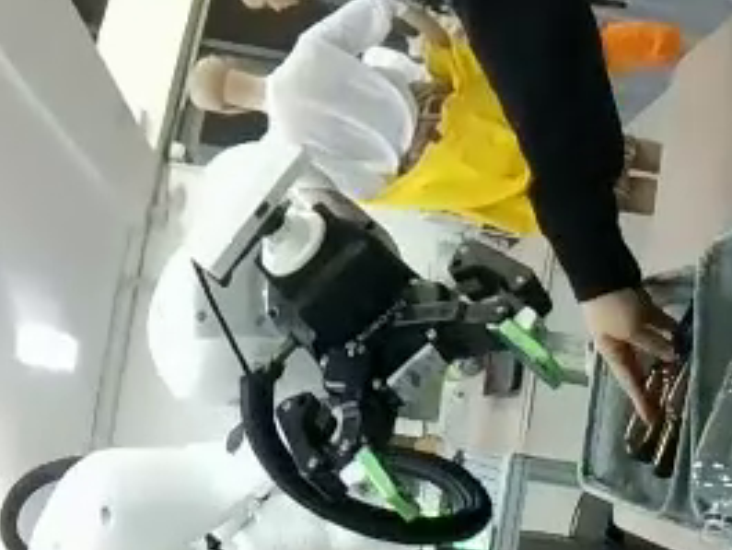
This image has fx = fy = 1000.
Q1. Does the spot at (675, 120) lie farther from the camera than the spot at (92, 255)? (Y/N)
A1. N

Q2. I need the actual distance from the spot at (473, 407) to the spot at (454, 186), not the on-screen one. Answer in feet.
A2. 2.3 feet

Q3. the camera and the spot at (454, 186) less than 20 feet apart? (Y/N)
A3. Y

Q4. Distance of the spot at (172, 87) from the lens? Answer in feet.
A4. 20.0 feet

